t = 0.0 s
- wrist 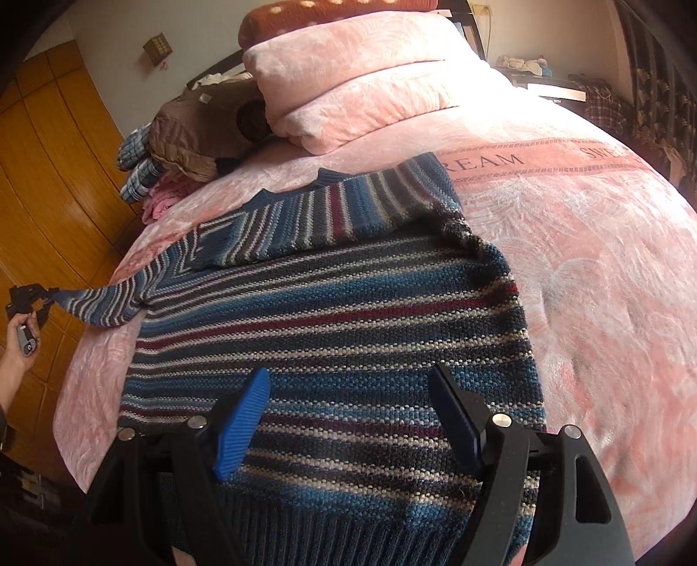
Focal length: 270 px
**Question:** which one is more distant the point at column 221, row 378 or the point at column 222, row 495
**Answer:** point at column 221, row 378

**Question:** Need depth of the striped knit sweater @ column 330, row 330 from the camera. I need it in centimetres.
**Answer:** 24.4

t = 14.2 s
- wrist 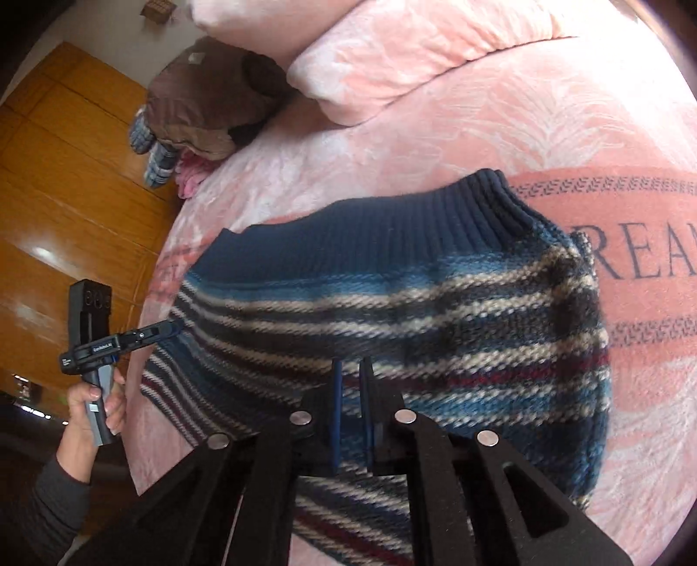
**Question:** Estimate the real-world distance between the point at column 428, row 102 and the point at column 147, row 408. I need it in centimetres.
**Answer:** 75.0

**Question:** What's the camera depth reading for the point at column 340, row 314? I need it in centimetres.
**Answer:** 17.5

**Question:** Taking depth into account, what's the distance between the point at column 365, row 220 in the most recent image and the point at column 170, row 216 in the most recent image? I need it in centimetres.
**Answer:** 199.8

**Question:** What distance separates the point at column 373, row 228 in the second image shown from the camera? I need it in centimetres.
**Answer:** 19.8

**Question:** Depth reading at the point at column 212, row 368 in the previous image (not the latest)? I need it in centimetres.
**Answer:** 25.9

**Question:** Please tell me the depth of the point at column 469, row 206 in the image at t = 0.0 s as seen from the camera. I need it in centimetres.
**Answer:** 30.1

